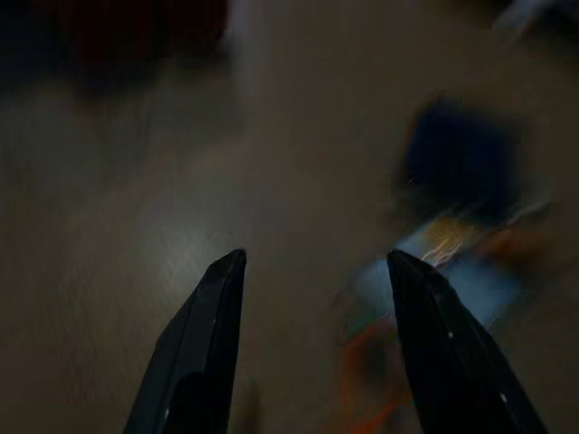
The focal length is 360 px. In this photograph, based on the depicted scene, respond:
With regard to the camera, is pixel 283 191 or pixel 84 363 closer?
pixel 84 363

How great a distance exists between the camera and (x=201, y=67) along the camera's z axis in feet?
0.809

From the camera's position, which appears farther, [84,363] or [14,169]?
[14,169]

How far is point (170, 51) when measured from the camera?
25.1cm

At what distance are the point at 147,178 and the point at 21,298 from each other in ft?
0.252

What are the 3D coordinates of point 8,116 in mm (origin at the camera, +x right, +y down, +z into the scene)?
(-157, -57, 200)

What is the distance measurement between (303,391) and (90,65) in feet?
0.769

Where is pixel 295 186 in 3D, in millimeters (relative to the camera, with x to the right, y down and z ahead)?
(3, -17, 193)

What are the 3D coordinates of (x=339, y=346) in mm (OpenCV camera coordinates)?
(20, 52, 146)

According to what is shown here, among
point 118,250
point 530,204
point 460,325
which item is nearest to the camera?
point 460,325

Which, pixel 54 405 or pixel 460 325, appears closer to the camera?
pixel 460 325

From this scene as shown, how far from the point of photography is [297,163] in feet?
0.669

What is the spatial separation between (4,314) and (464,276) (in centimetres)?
19.4

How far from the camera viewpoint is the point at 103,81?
226mm

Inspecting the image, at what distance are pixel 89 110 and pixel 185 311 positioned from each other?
18.3cm

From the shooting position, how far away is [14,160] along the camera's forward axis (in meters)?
0.183

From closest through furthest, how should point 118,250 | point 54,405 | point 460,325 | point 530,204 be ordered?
1. point 460,325
2. point 54,405
3. point 118,250
4. point 530,204

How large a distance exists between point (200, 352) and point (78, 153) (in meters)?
0.167

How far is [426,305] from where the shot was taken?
8.3 centimetres

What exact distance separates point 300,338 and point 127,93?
0.182 m

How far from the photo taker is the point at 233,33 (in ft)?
0.895

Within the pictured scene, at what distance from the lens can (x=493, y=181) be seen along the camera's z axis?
0.202 m

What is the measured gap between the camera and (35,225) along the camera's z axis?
0.163 meters
